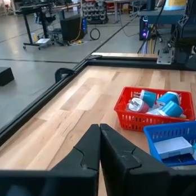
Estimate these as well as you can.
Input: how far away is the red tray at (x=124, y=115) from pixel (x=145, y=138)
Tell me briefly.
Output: Straight line: 63 millimetres.
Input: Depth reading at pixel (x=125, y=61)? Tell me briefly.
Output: Maybe 743 millimetres.
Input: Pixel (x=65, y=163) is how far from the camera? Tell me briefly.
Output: Maybe 60 millimetres.
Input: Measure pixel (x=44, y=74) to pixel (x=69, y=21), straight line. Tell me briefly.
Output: About 1730 millimetres.
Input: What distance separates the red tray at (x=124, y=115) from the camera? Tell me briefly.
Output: Approximately 392 millimetres.
